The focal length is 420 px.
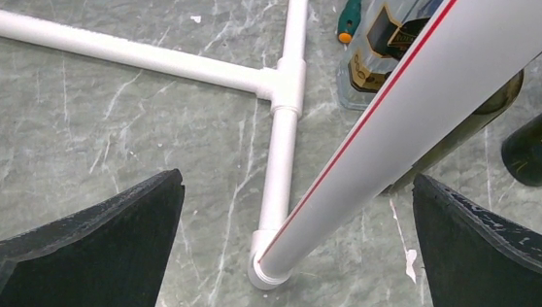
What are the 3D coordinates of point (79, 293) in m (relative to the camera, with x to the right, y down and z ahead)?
(-0.038, 0.028, 0.089)

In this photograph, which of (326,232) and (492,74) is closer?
(492,74)

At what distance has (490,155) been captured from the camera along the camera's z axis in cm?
49.3

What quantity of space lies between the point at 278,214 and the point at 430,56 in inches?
11.78

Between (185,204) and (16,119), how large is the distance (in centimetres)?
17.2

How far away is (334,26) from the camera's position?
531 millimetres

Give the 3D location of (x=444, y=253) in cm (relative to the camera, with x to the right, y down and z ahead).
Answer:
(4.8, 2.7, 11.2)

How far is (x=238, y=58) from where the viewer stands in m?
0.48

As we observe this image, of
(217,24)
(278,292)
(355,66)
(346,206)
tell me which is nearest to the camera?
(346,206)

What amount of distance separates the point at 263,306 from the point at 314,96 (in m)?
0.23

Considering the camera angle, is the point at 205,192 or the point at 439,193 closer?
the point at 439,193

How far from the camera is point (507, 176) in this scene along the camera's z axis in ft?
1.59

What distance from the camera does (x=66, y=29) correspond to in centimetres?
42.2

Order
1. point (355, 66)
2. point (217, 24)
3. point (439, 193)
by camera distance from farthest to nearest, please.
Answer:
point (217, 24) > point (355, 66) > point (439, 193)

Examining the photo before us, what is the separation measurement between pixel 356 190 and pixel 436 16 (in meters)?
0.09

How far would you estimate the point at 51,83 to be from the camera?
426mm

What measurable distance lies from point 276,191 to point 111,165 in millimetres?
154

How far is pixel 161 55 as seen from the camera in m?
0.43

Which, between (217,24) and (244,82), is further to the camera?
(217,24)

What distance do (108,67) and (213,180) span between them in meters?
0.16

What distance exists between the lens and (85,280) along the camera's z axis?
9.1 cm

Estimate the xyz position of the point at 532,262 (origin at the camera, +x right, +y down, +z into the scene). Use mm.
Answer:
(47, 20, 72)

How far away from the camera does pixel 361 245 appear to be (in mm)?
416
